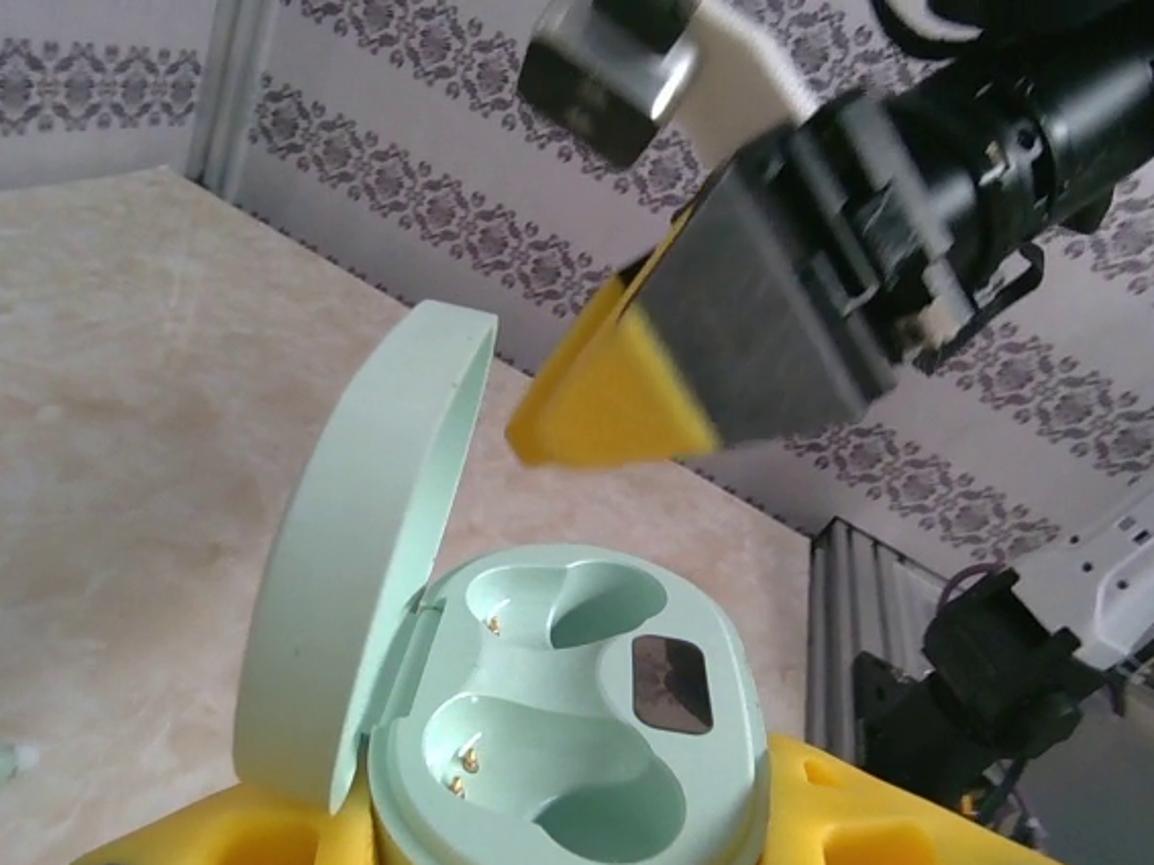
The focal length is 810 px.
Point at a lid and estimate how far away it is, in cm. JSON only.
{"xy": [368, 509], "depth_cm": 6.8}
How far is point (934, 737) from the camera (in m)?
0.493
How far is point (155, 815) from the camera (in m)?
0.311
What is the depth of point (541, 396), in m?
0.245
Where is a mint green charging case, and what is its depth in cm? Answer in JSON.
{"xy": [518, 812], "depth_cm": 7.3}
